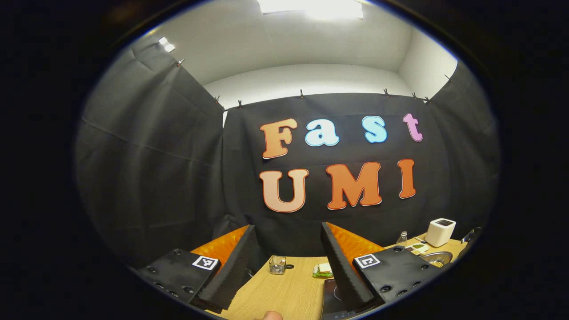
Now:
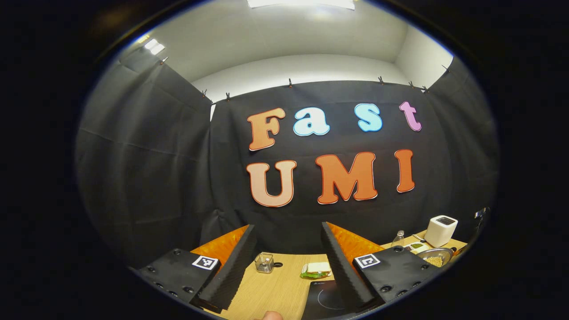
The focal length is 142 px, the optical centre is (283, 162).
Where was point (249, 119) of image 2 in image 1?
[262, 128]
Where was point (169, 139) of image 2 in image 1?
[186, 144]
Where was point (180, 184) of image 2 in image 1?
[195, 189]
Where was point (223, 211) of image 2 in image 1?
[234, 216]
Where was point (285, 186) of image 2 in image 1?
[297, 192]
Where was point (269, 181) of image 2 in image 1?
[281, 188]
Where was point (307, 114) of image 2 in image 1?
[318, 126]
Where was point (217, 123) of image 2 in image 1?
[230, 130]
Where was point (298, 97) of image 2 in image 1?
[309, 108]
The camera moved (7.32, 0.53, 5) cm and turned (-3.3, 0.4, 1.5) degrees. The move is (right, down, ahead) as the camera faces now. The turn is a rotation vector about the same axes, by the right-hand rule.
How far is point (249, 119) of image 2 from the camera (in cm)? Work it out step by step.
Same point in image 1: (262, 128)
Lens distortion: too large to triangulate
Estimated depth ≈ 98.2 cm
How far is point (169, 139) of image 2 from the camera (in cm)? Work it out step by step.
Same point in image 1: (186, 144)
Lens distortion: too large to triangulate
Estimated depth ≈ 55.5 cm
